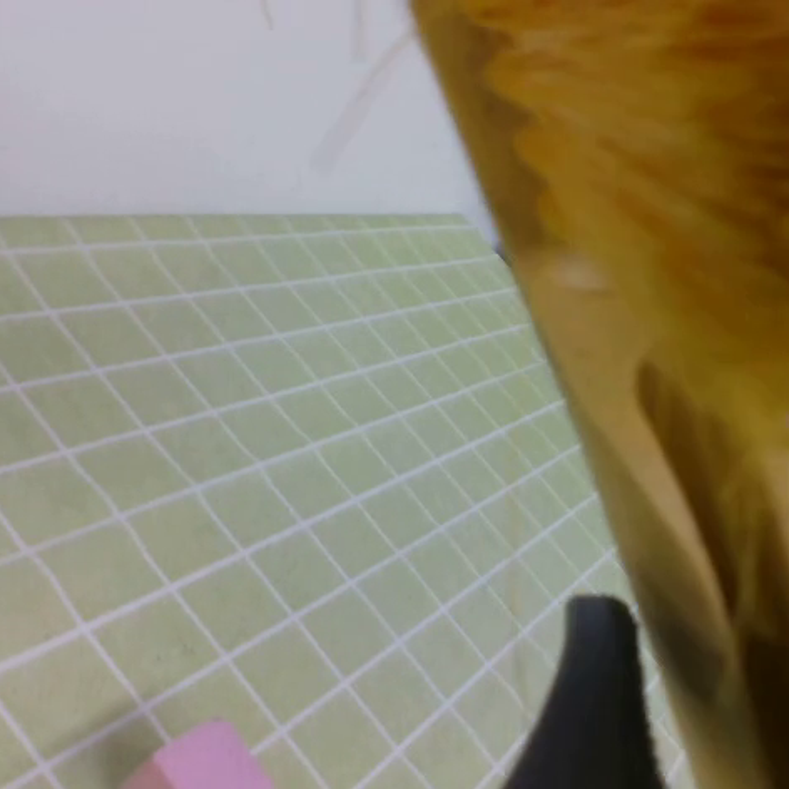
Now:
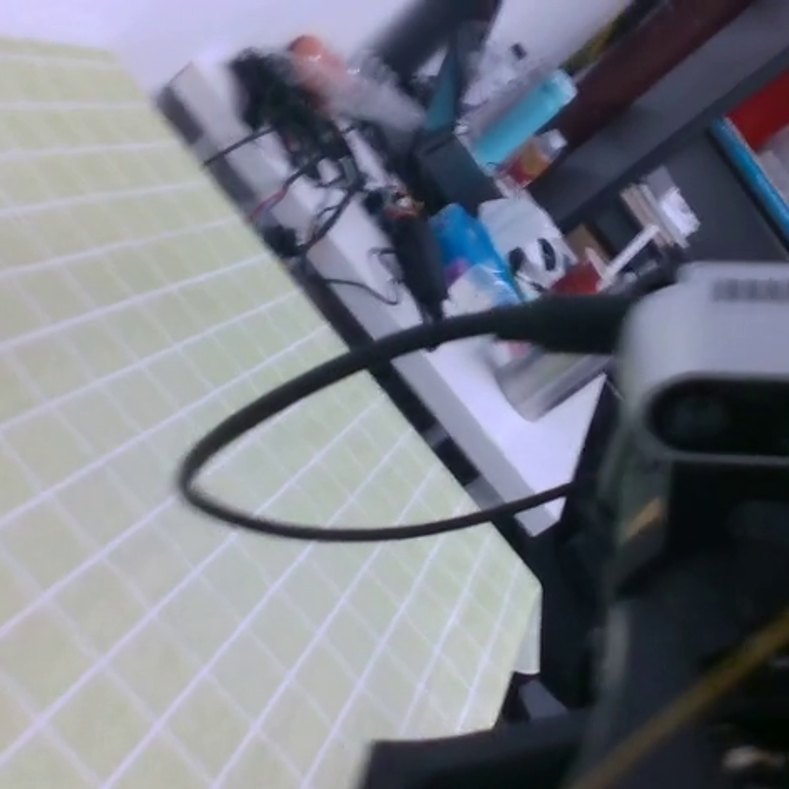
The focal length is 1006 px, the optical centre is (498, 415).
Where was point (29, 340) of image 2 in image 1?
[414, 475]
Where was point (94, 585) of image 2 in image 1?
[479, 700]
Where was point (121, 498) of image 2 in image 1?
[495, 618]
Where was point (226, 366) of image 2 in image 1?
[573, 491]
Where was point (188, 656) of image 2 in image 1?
hidden
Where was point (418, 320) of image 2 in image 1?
hidden
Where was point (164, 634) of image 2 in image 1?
hidden
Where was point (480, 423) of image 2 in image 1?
out of view
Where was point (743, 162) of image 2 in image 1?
out of view
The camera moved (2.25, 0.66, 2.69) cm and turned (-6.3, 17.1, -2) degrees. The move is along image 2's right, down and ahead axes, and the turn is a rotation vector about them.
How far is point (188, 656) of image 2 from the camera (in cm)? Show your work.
Match in image 1: hidden, so can't triangulate
Depth ≈ 51.1 cm
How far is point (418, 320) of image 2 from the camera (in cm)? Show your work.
Match in image 1: hidden, so can't triangulate
Depth ≈ 110.0 cm
